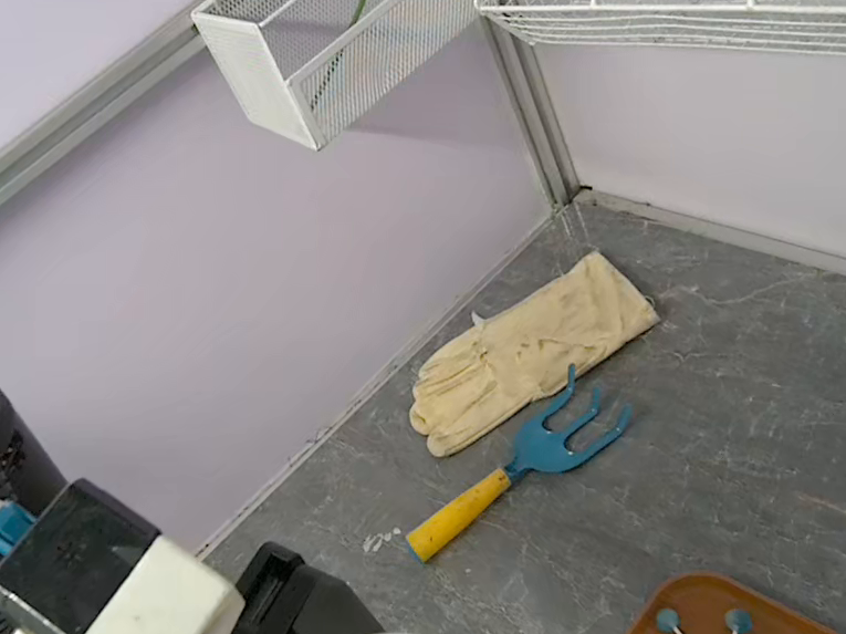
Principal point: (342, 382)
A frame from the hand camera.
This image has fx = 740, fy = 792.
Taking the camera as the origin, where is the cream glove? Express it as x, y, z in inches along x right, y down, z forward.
(5.7, -0.1, 28.9)

